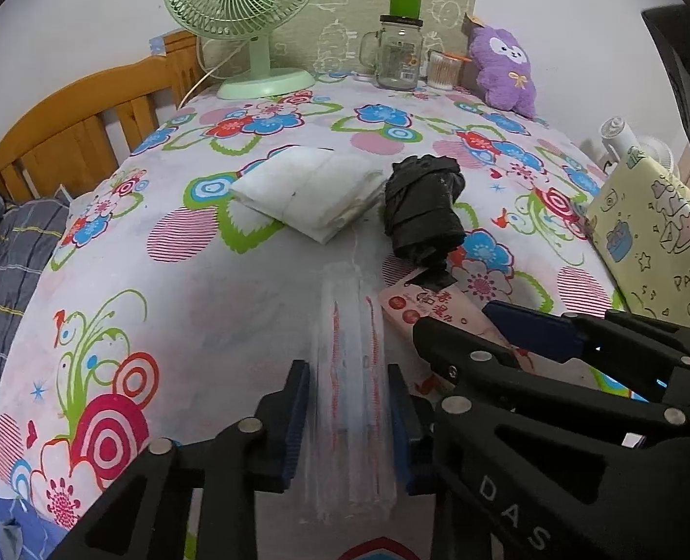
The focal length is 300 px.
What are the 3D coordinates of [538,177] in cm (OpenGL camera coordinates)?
(21.5, 11.6, -26.8)

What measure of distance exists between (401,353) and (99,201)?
0.30 m

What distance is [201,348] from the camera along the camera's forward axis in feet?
0.44

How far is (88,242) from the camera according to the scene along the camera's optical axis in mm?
182

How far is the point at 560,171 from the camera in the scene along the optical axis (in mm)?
296

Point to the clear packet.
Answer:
(349, 420)

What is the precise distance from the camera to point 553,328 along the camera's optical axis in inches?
4.10

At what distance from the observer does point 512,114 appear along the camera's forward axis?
0.44m

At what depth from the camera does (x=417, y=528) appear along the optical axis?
0.09 metres

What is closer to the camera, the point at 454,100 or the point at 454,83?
the point at 454,100

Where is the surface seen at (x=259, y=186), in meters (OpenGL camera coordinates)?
(-0.057, 0.063, -0.190)

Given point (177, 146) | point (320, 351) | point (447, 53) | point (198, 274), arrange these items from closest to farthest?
1. point (320, 351)
2. point (198, 274)
3. point (177, 146)
4. point (447, 53)

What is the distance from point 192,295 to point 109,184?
0.22 m

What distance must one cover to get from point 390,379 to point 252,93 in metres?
0.47

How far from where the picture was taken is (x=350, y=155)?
0.657 feet

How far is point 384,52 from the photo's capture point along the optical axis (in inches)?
15.42

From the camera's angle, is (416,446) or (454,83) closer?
(416,446)
